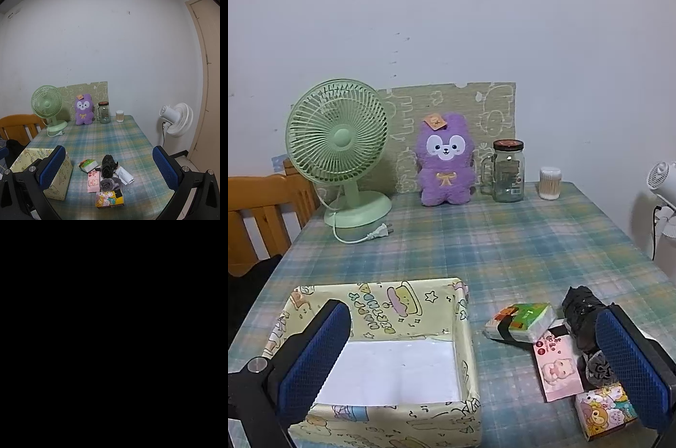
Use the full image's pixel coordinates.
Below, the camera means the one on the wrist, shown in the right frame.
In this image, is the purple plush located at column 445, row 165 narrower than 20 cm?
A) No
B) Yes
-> B
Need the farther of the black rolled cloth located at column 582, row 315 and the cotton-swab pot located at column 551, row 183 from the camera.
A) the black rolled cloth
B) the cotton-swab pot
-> B
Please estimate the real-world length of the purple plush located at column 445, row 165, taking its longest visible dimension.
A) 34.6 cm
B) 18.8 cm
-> B
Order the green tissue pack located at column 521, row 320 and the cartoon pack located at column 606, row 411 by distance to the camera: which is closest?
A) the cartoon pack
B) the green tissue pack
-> A
